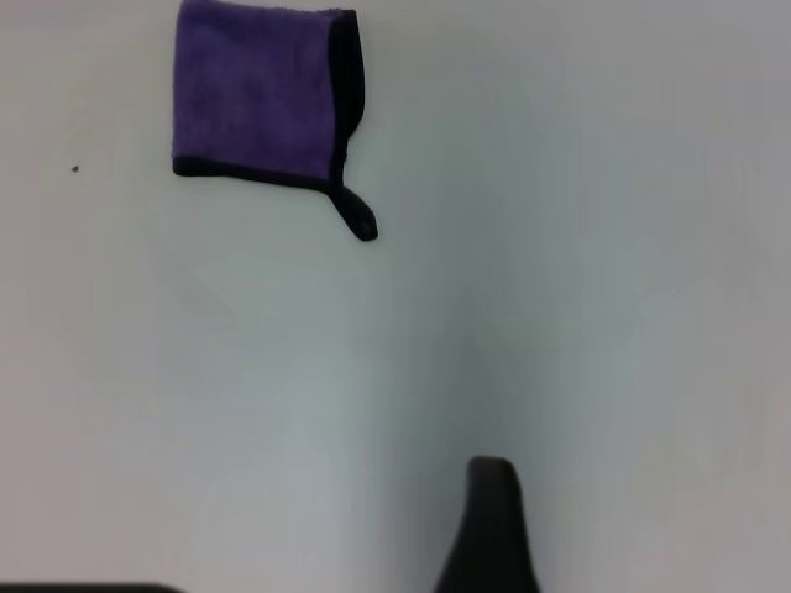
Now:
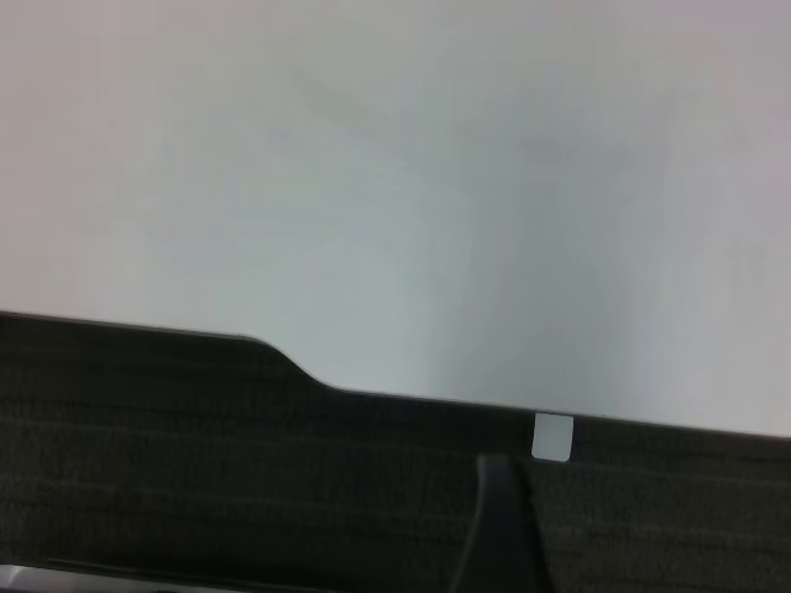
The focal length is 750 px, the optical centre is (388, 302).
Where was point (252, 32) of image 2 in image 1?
[140, 244]
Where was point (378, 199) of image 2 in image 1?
[283, 410]
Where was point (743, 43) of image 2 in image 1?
[623, 219]
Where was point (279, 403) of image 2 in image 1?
out of view
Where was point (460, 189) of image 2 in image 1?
[363, 392]
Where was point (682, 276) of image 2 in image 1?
[582, 462]
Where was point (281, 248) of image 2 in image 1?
[188, 473]
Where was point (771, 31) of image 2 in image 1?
[650, 204]
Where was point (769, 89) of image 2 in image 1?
[650, 264]
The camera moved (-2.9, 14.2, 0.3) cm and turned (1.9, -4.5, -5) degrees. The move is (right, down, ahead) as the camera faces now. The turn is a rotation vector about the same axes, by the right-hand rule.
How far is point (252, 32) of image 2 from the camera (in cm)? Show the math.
Same point in image 1: (140, 244)
Lens distortion: small
Without the rotation = (140, 244) rotated by (-1.9, 4.5, 5) degrees = (209, 252)
Parallax in y = 252 - 32 = 220 px
Pixels from centre = 252 - 302 = -50 px
Depth = (focal length × move down - pixels from centre × move ahead) / parallax = (750 × 14.2 - (-50) × 0.3) / 220 = (10650 - (-15)) / 220 = 10665 / 220 = 48.5 cm
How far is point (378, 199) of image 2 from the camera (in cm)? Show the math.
Same point in image 1: (283, 410)
Lens distortion: small
Without the rotation = (283, 410) rotated by (-1.9, 4.5, 5) degrees = (332, 427)
Parallax in y = 427 - 199 = 228 px
Pixels from centre = 427 - 302 = 125 px
Depth = (focal length × move down - pixels from centre × move ahead) / parallax = (750 × 14.2 - 125 × 0.3) / 228 = (10650 - 37.5) / 228 = 10612.5 / 228 = 46.5 cm
